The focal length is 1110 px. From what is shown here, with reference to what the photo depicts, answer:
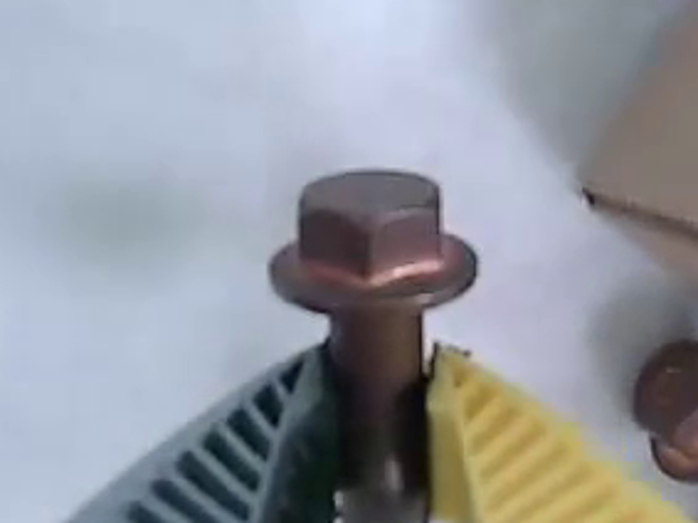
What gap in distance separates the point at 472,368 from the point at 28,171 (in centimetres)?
6.5

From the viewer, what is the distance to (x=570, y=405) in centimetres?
16.6

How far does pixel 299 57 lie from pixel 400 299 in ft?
0.170

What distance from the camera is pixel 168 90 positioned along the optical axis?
147 mm

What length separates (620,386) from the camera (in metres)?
0.167

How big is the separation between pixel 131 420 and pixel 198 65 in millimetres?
48

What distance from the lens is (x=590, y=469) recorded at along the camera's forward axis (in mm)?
106

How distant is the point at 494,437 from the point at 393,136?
0.056 m

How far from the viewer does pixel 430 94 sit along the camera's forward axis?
0.507ft

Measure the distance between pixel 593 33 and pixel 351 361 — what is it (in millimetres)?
71

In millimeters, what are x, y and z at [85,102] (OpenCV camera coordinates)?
(-34, -21, 146)

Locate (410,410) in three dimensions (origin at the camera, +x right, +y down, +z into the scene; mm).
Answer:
(6, 15, 116)

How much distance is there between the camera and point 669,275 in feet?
0.544

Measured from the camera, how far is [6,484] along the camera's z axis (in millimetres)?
151

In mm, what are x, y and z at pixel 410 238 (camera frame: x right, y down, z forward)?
(6, -2, 111)

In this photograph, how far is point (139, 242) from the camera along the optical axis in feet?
0.491

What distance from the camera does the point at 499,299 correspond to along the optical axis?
0.528ft

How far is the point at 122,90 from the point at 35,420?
0.044 metres
